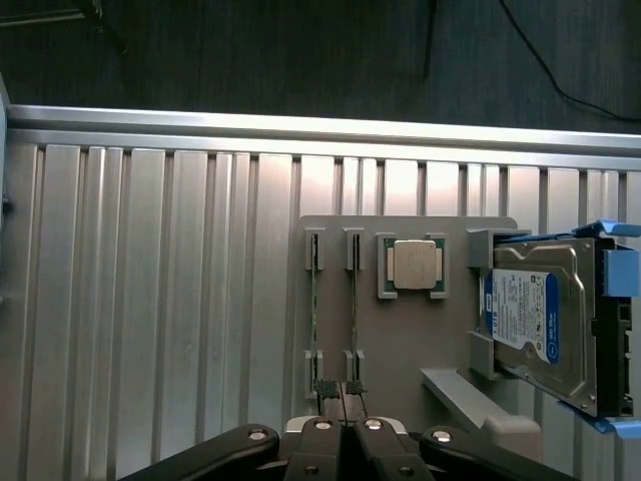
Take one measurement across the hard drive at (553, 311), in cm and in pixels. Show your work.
Physical size: about 10.0 cm
Opposite edges: (552, 239), (556, 395)
Size in pixels = sqrt((556 - 552)^2 + (395 - 239)^2) = 156 px
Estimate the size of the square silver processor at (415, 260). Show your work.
Physical size: about 4.3 cm
Opposite edges: (415, 241), (415, 289)
Size in pixels = 289 - 241 = 48 px
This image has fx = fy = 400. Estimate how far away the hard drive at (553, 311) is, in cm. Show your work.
Distance = focal length * physical size / size in pixels = 400 * 10.0 / 156 = 25.6 cm
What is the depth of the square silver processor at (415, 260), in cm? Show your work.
Distance = focal length * physical size / size in pixels = 400 * 4.3 / 48 = 35.8 cm
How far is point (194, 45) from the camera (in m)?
1.23
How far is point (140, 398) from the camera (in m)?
0.36
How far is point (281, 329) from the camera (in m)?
0.37
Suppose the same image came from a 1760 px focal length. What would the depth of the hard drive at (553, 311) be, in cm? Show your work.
Distance = focal length * physical size / size in pixels = 1760 * 10.0 / 156 = 112.8 cm
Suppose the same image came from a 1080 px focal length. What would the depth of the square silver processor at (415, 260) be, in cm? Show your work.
Distance = focal length * physical size / size in pixels = 1080 * 4.3 / 48 = 96.8 cm
